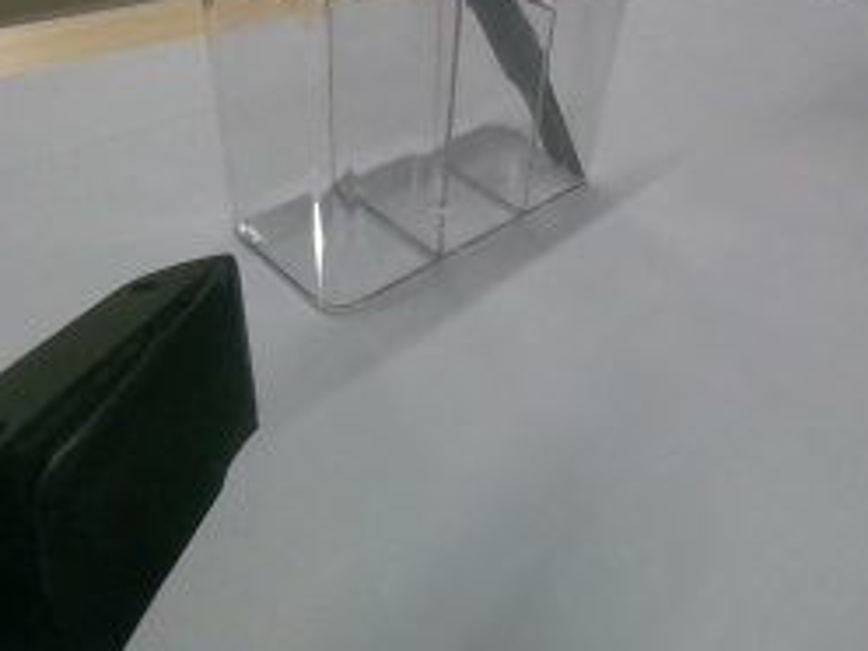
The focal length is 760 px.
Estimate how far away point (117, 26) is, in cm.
41.1
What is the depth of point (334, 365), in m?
0.213
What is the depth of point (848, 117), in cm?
39.6
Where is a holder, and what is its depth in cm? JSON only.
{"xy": [411, 68], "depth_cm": 20.0}
